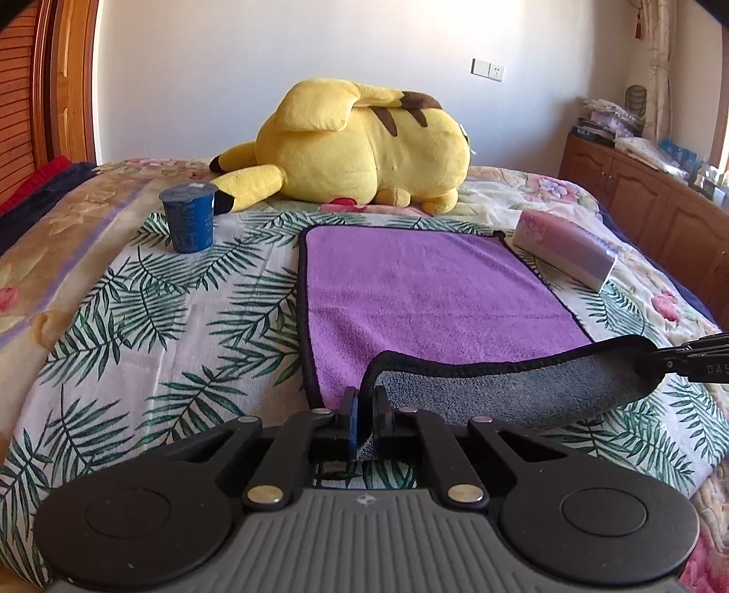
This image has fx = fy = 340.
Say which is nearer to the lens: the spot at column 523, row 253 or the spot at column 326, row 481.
spot at column 326, row 481

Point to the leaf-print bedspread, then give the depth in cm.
column 136, row 329, 22.4 centimeters

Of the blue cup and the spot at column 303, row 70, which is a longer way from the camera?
spot at column 303, row 70

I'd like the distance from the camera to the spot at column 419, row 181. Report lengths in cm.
54.0

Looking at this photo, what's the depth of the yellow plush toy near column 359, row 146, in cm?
48.8

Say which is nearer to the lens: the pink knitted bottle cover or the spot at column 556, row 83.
Pink knitted bottle cover not visible

